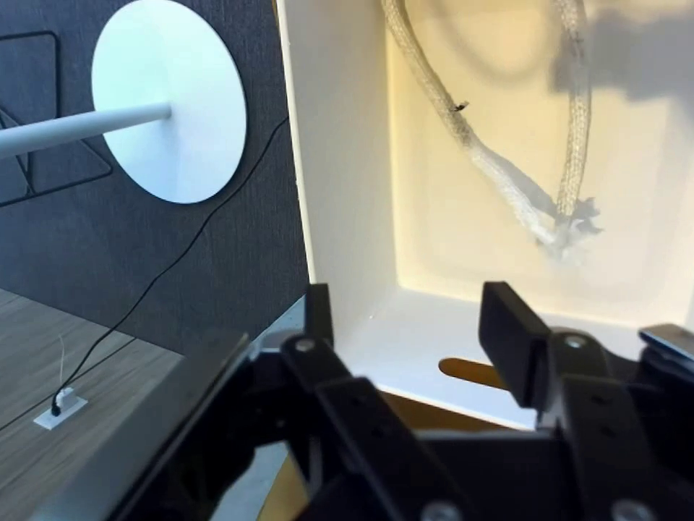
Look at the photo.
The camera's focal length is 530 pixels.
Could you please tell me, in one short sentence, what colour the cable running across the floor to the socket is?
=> The cable is black.
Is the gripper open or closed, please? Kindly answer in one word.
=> Open
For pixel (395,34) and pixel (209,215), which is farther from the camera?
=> Pixel (209,215), by depth.
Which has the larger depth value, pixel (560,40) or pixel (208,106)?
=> Pixel (208,106) lies farther out.
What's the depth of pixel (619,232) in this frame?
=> Somewhere near 471 mm.
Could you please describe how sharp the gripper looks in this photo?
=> Slightly blurry, out of focus
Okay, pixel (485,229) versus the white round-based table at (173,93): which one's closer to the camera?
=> Pixel (485,229) is the nearer one.
